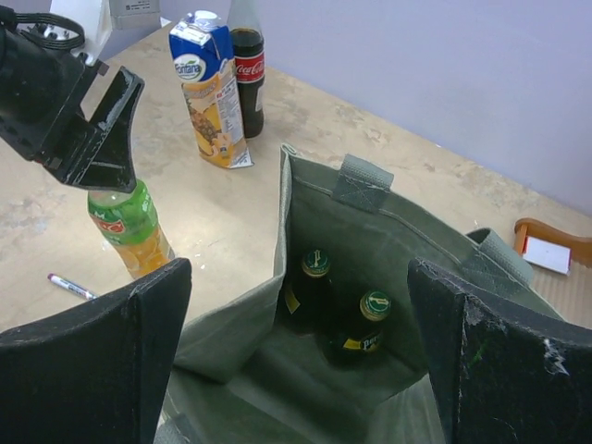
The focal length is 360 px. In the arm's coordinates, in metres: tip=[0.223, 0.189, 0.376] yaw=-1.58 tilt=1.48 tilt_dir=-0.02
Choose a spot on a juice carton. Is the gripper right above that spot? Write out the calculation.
Juice carton: pixel (211, 92)
Going straight down, the gripper lands at: (275, 400)
Offset right in the image ≈ -0.108 m
Offset up in the image ≈ 0.372 m
Image right, in the arm's axes = (cos(yaw), sin(yaw)) = (cos(-1.58), sin(-1.58)) = (-0.009, -1.000)
Image up, in the arm's axes = (-sin(yaw), cos(yaw)) = (1.000, -0.009)
Move = offset right * image right + offset up * image up = -0.108 * (-0.009, -1.000) + 0.372 * (1.000, -0.009) = (0.373, 0.105) m
Target = tip + move = (0.223, 0.189) + (0.373, 0.105) = (0.596, 0.294) m
Distance to move = sqrt(0.373^2 + 0.105^2) = 0.387 m
Lined up (within 0.02 m)? 0.387 >= 0.02, so no
